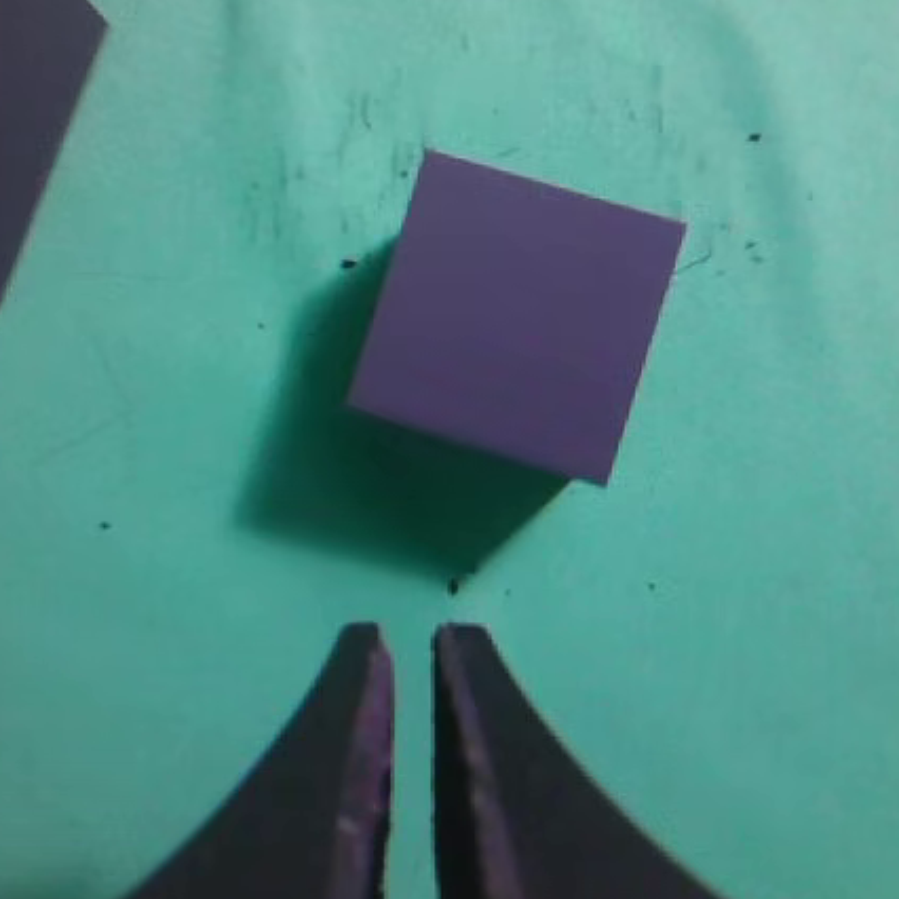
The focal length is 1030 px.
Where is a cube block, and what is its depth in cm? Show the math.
Pixel: (520, 315)
Opposite edges: (475, 446), (557, 186)
Apparent span = sqrt((557 - 475)^2 + (446 - 186)^2) = 273 px
Real span ≈ 5.6 cm
Depth = focal length * real span / apparent span = 1030 * 5.6 / 273 = 21.1 cm
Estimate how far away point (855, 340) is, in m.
0.256
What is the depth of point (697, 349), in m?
0.259
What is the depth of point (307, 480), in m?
0.261
